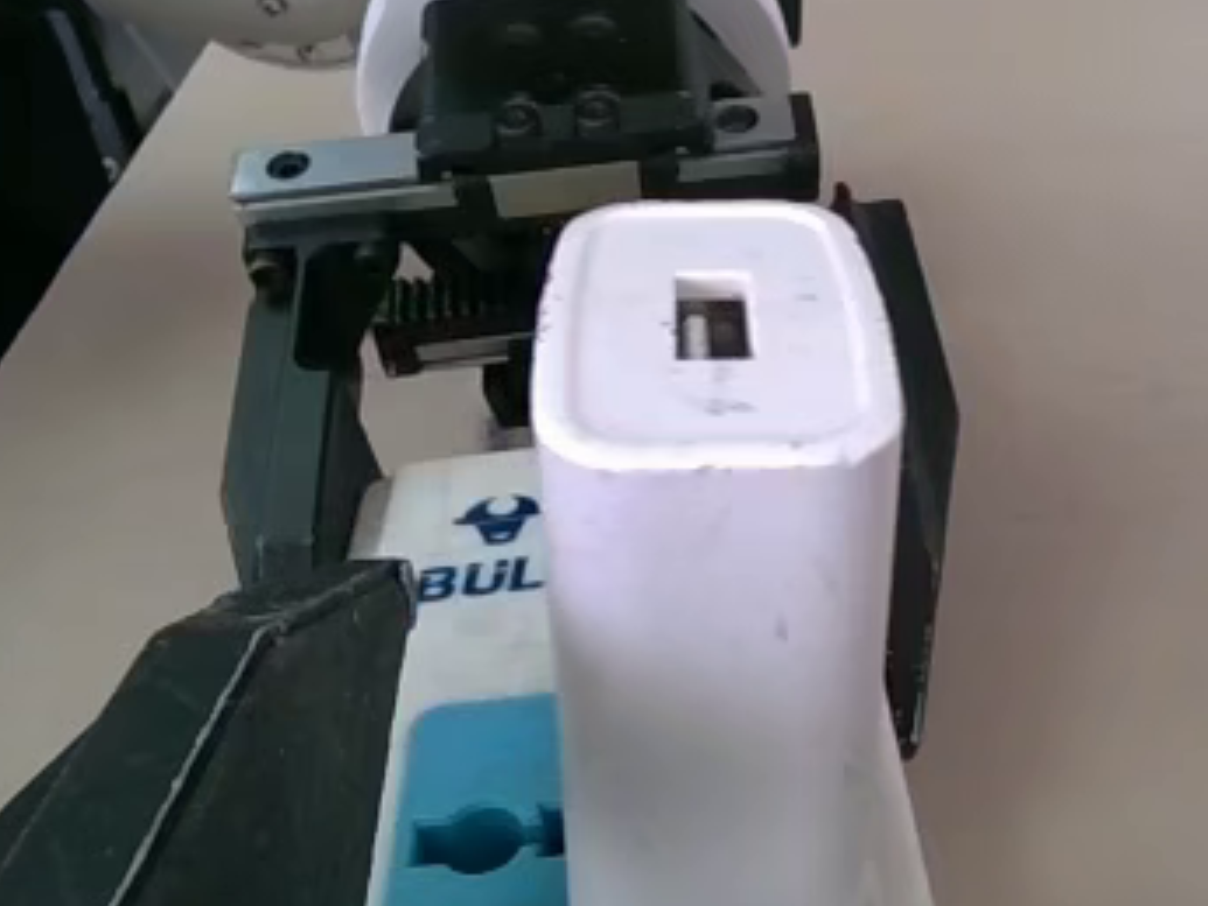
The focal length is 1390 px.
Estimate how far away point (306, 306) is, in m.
0.171
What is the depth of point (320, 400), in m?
0.162
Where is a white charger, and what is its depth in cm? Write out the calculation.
Position in the image: (712, 397)
Endpoints: (547, 585), (887, 585)
Apparent span = 887 - 547 = 340 px
Real span ≈ 2.3 cm
Depth = focal length * real span / apparent span = 1390 * 2.3 / 340 = 9.4 cm
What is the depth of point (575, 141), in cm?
16.6
